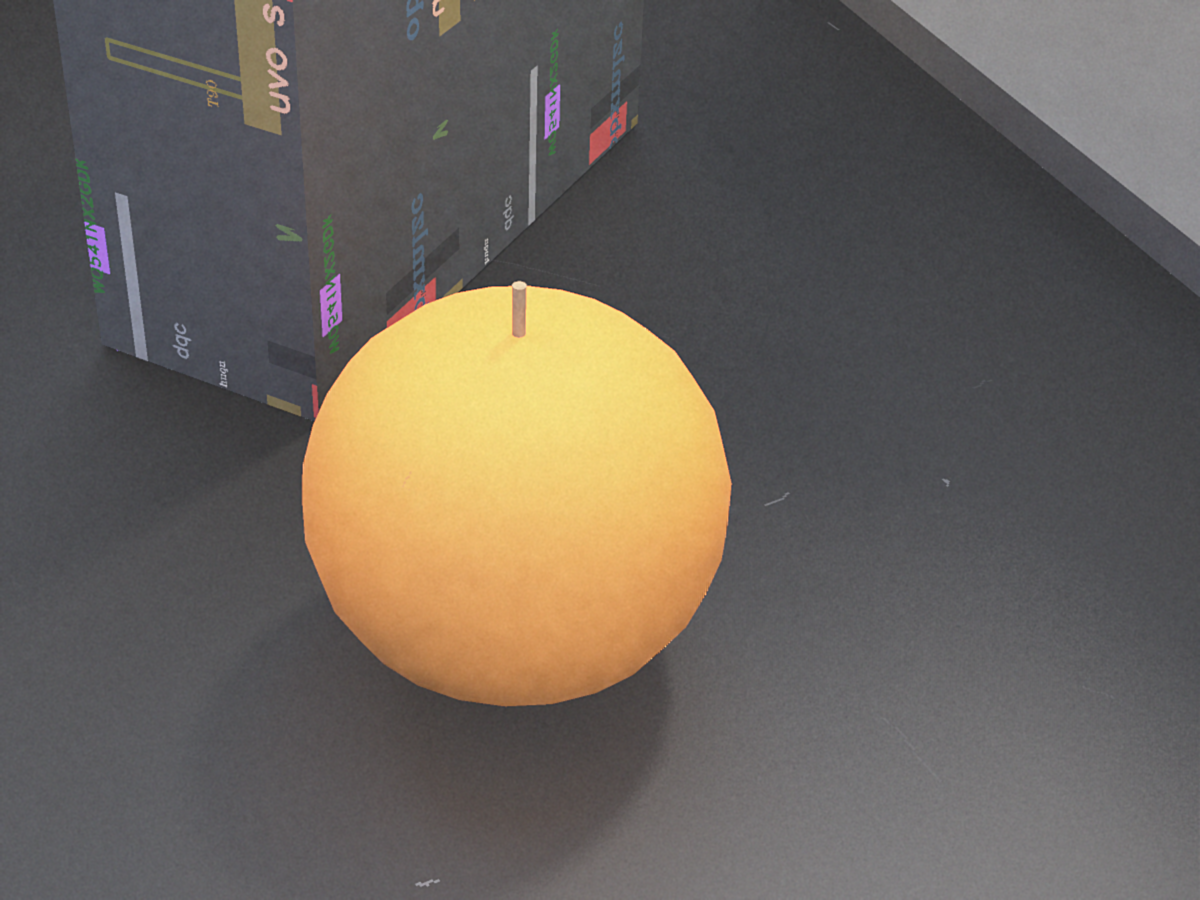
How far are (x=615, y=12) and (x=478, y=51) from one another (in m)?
0.074

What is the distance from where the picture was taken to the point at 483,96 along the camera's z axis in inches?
19.00

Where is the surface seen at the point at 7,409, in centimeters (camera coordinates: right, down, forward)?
(-13.3, -0.9, 46.1)

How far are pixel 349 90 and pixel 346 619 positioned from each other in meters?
0.118

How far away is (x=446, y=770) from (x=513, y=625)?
43 mm

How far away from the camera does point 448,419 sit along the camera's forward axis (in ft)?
1.151

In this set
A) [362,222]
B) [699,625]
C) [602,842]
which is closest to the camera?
[602,842]

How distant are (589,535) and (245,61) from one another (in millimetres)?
131

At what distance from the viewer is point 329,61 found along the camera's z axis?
16.38 inches

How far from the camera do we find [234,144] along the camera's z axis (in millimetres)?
425

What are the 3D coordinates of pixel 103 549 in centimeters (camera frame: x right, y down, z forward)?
(-10.3, 2.1, 42.5)

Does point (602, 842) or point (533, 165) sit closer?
point (602, 842)

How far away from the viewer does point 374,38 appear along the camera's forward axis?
1.408 ft

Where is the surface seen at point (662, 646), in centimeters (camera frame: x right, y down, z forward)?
(1.1, 3.6, 37.5)

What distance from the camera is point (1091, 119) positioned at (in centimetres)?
55.9

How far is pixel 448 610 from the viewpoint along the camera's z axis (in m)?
0.352

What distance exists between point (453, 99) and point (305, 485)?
0.131 metres

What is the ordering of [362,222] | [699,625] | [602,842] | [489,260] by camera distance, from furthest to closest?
[489,260] > [362,222] > [699,625] > [602,842]

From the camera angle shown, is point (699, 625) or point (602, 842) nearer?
point (602, 842)

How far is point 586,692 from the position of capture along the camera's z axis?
0.375 m

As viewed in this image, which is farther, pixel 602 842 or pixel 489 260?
pixel 489 260

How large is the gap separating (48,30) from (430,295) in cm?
19.0

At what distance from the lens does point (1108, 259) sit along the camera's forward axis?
527mm
